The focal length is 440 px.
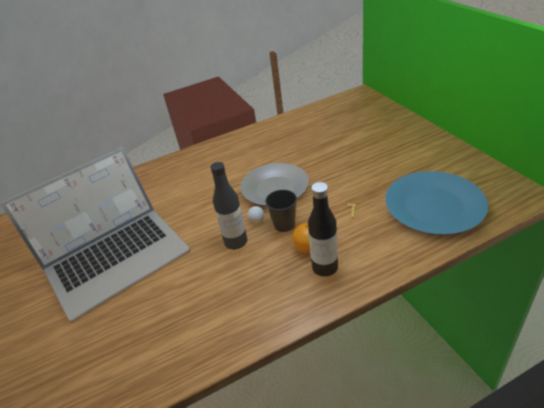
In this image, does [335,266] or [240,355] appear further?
[335,266]

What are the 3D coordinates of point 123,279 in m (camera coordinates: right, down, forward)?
(-0.347, 0.176, 1.034)

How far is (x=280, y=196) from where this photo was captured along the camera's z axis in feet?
3.639

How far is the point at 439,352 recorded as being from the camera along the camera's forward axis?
1.805m

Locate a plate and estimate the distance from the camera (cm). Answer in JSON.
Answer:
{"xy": [273, 181], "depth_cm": 126.4}

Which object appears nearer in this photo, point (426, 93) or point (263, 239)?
point (263, 239)

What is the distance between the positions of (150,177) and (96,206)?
25.6 cm

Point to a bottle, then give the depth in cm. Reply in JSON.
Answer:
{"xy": [228, 209], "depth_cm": 99.7}

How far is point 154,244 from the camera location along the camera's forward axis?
111.2 centimetres

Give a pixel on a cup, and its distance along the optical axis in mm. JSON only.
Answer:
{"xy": [282, 216], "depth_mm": 1060}

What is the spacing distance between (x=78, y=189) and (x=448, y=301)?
1374mm

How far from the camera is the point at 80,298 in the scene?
1004mm

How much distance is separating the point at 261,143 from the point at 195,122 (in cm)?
88.1

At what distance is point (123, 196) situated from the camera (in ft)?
3.834

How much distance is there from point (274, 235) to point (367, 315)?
3.481 ft

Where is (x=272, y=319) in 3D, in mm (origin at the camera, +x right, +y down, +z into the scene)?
(1, 238, 913)

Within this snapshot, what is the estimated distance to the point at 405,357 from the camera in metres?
1.806

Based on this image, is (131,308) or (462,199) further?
(462,199)

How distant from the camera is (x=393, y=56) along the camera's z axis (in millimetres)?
1452

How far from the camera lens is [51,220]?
3.558ft
